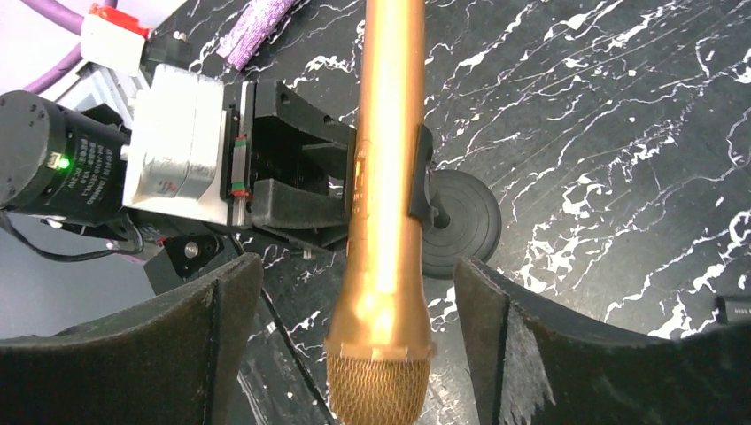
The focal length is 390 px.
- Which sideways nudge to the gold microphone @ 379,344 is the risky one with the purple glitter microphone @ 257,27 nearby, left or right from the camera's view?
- left
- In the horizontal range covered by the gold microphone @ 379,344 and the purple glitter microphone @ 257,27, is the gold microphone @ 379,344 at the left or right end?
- right
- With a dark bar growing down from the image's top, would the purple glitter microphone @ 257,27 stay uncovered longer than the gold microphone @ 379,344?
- no
